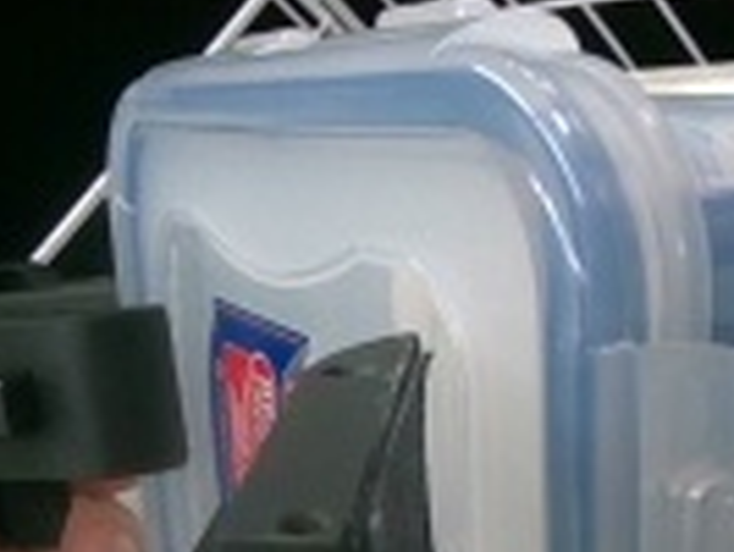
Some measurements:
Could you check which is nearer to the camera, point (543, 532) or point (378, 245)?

point (543, 532)

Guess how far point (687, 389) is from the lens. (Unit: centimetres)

8 centimeters

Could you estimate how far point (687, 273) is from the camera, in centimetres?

8 centimeters

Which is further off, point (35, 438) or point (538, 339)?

point (35, 438)

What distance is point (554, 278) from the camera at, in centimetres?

9 centimeters

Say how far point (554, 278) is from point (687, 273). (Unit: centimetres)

1 centimeter

